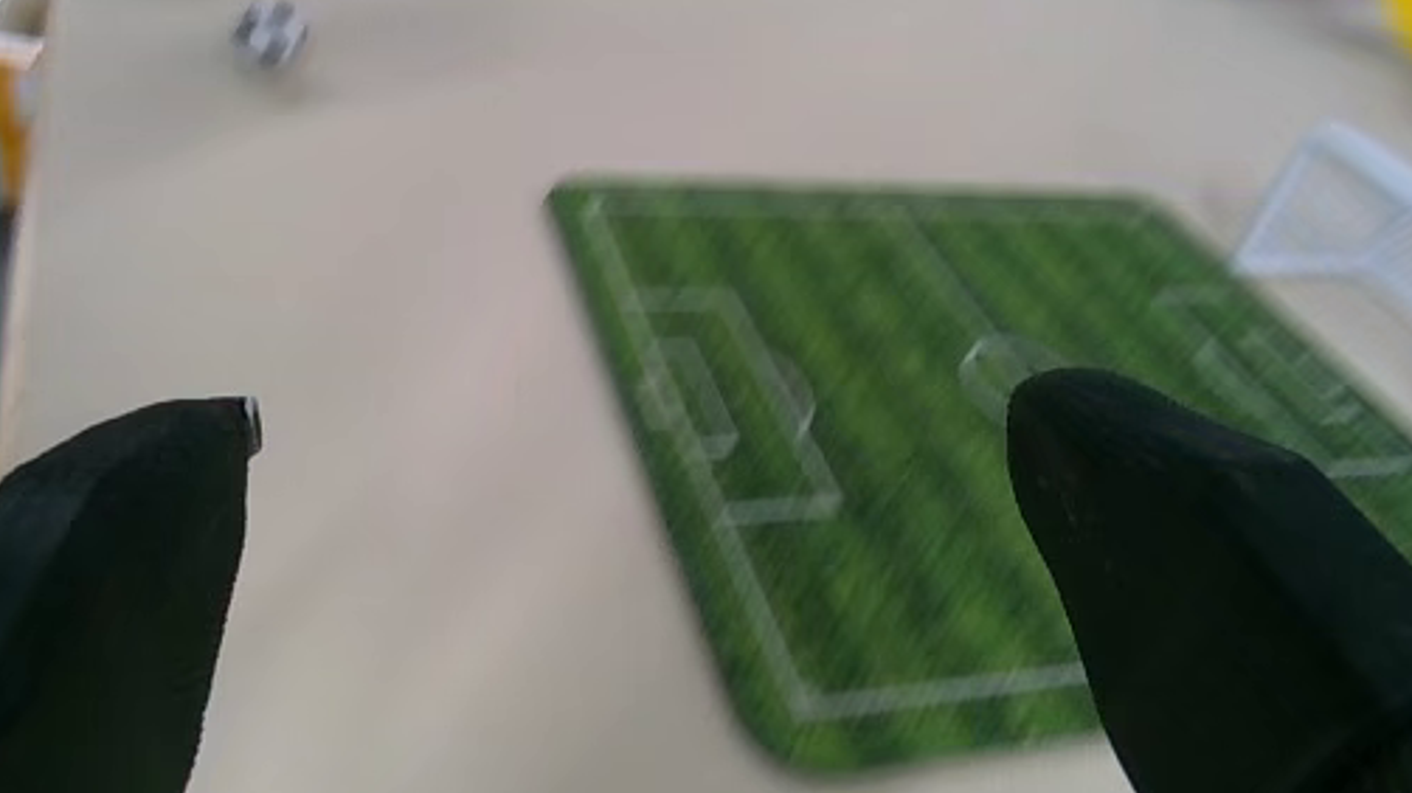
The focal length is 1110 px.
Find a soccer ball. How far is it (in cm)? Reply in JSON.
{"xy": [268, 37], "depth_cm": 37.2}
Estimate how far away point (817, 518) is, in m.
0.256
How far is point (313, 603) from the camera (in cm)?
21.8
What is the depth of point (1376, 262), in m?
0.395
